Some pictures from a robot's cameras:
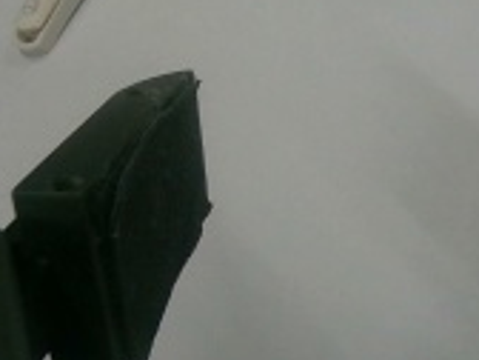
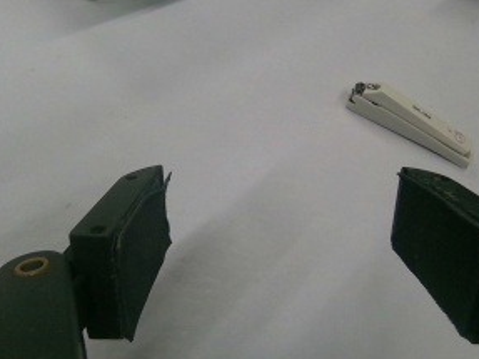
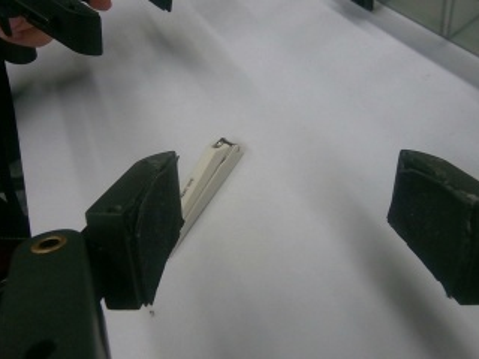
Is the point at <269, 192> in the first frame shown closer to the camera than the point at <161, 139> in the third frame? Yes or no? yes
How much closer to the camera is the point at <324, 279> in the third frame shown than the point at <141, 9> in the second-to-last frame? 0.052 m
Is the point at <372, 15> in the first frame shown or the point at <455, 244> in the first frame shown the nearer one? the point at <455, 244> in the first frame shown
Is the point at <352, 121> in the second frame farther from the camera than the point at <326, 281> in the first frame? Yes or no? yes
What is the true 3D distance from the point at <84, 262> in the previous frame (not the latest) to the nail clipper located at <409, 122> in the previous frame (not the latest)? around 0.167 m
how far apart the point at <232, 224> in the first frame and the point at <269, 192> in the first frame around 0.012 m
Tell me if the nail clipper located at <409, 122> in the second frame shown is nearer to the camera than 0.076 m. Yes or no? no
